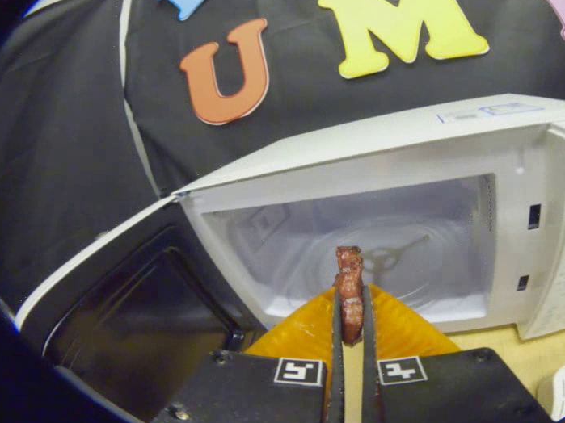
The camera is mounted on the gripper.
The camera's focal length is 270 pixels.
1. Order pixel (521, 173) and pixel (236, 66) by distance to the camera: which is closest? Tell me briefly.
Pixel (521, 173), by the look of it.
2. the depth at pixel (452, 321) (metres)? Tell me briefly.
Roughly 0.208 metres from the viewpoint.
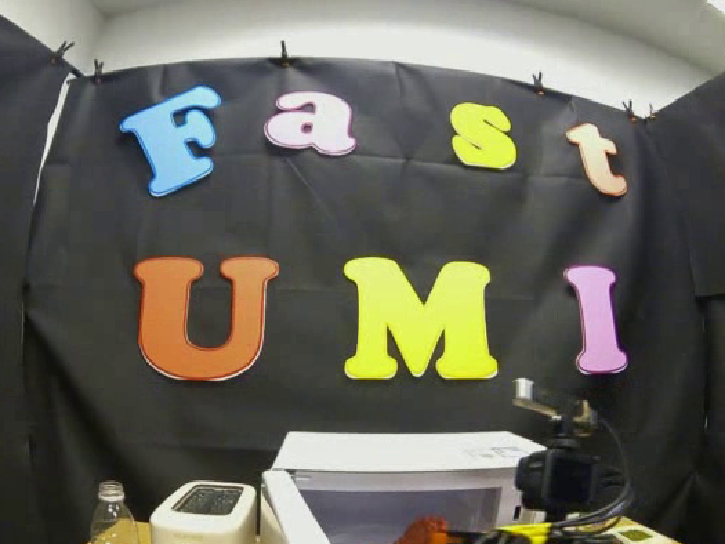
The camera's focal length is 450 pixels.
3. Order pixel (619, 272) and the white microwave at (399, 467) by distance to the camera: which is closest? Tell me briefly.
The white microwave at (399, 467), by the look of it.
4. the depth at pixel (118, 240) (metres)? Tell me briefly.
Roughly 0.849 metres from the viewpoint.
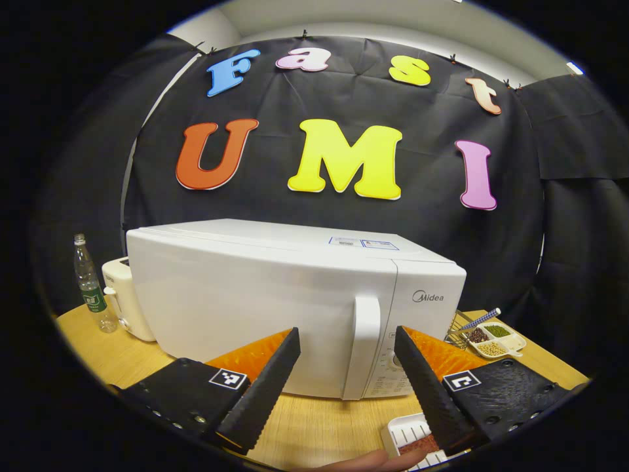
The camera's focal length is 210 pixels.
5. Order pixel (362, 331) and the white microwave oven at (263, 308) by distance to the camera: which is closest? Tell me briefly.
Pixel (362, 331), by the look of it.
6. the depth at pixel (441, 193) (metres)? Tell me briefly.
Roughly 0.556 metres from the viewpoint.
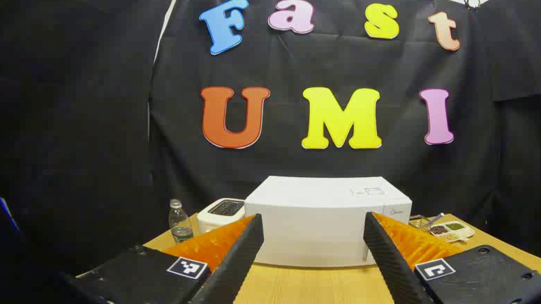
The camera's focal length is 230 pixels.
7. Order pixel (452, 199) and pixel (188, 260) by distance to the camera: which is closest? Tell me briefly.
Pixel (188, 260), by the look of it.
8. the depth at pixel (156, 149) (metres)? Tell me briefly.
Roughly 0.906 metres from the viewpoint.
